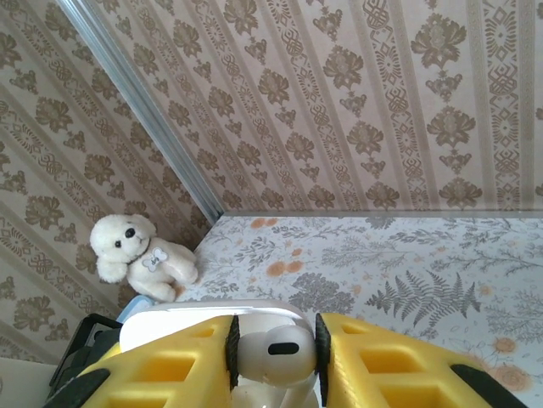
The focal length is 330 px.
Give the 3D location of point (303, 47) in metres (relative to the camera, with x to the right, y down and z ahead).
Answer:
(0.049, -0.258, 0.545)

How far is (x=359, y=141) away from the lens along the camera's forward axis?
617mm

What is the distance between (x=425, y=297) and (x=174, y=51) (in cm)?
64.8

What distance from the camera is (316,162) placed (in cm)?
69.9

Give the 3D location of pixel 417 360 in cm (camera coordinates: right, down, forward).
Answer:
(2.8, 3.1, 6.5)

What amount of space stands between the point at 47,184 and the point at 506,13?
2.613ft

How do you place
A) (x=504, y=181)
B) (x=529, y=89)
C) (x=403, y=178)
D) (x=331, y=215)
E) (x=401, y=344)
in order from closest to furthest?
(x=401, y=344)
(x=529, y=89)
(x=504, y=181)
(x=403, y=178)
(x=331, y=215)

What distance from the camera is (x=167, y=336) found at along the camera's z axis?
0.253 ft

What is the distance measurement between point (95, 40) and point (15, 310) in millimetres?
565

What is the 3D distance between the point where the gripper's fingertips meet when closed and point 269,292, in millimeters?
554

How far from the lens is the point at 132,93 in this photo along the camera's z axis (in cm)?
77.3

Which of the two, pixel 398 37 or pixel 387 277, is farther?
pixel 387 277

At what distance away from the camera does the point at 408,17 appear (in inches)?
17.67

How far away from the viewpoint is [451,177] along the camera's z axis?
0.579 metres

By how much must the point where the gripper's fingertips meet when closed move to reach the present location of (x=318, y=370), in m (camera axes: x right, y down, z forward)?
(0.011, 0.010, -0.003)

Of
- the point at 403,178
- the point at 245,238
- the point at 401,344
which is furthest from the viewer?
the point at 245,238

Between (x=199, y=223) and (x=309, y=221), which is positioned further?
(x=199, y=223)

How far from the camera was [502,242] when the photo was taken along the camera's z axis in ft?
1.662

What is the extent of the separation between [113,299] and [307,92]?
2.030ft

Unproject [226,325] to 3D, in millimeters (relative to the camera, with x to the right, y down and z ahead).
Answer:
(-12, 30, 83)

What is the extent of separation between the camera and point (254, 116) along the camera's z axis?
0.695 meters

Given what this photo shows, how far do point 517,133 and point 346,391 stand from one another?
0.562 metres

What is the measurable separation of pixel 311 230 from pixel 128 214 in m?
0.433

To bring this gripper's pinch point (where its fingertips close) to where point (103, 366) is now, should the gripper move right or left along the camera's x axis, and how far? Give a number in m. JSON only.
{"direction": "left", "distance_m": 0.034}

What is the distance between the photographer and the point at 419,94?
51.0 cm

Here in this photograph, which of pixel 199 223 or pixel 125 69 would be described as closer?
pixel 125 69

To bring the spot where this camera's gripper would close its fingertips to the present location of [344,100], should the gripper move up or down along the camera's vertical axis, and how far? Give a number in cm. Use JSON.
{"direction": "up", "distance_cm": 21.4}
